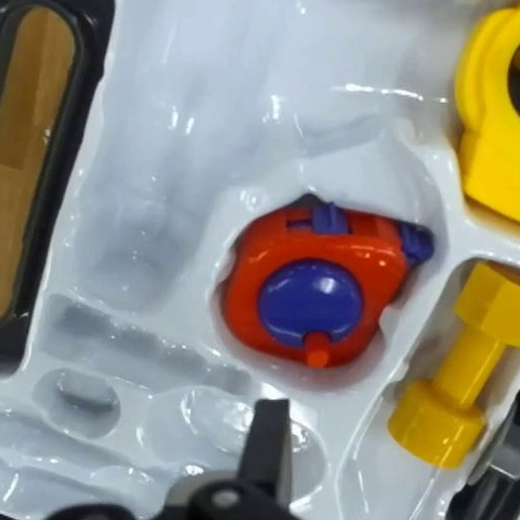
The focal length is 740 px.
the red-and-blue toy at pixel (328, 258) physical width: 2.0 inches.
